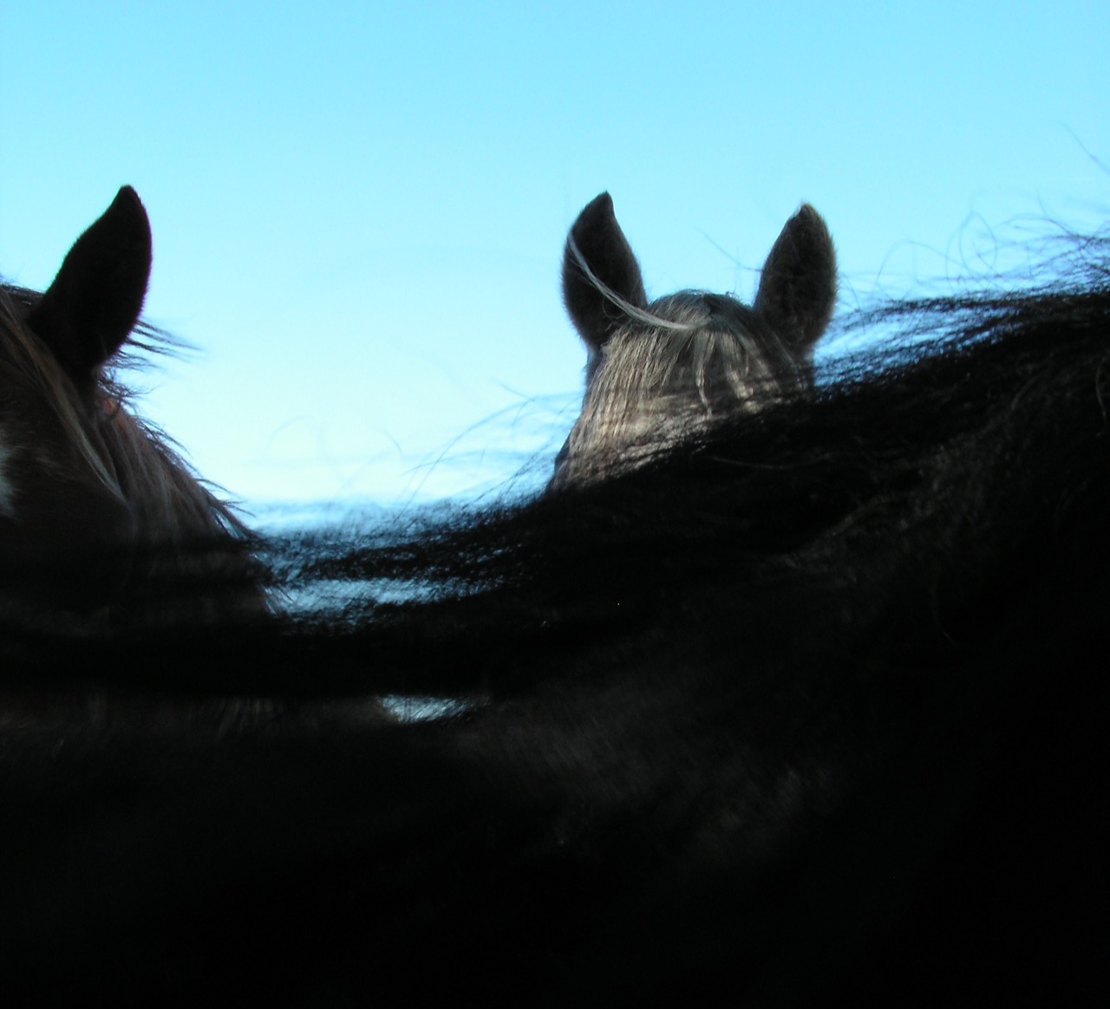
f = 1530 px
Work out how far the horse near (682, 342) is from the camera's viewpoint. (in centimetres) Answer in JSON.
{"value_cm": 122.5}
